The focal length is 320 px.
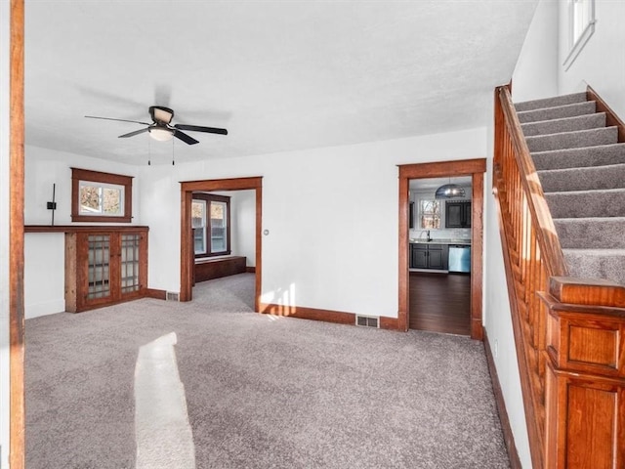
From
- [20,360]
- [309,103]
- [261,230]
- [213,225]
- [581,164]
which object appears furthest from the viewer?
[213,225]

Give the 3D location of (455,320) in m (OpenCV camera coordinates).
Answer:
(1.99, 1.20, 4.50)

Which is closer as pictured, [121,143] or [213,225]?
[121,143]

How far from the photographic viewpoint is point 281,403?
2406 mm

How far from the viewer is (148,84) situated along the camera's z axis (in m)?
2.70

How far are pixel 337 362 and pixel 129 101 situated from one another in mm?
3174

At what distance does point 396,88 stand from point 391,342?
268cm

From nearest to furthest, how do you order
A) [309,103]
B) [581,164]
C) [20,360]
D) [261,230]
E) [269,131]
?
[20,360] < [581,164] < [309,103] < [269,131] < [261,230]

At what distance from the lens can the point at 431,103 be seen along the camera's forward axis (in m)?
3.13

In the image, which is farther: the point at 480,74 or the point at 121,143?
the point at 121,143

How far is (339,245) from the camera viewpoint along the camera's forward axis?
15.0 feet

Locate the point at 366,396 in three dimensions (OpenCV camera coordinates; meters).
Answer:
(0.42, 1.26, 2.52)

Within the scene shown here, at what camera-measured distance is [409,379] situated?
2799 millimetres

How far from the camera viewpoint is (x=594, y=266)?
1.52m

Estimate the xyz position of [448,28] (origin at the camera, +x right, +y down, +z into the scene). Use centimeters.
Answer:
(84, -126, 199)

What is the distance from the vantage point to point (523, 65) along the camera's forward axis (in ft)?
11.6

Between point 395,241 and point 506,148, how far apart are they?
207 centimetres

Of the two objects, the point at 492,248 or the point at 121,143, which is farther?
the point at 121,143

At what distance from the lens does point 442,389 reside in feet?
8.62

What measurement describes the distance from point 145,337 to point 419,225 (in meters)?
8.38

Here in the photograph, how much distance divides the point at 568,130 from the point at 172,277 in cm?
595

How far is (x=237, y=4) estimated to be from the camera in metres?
1.77

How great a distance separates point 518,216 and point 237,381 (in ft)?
7.92
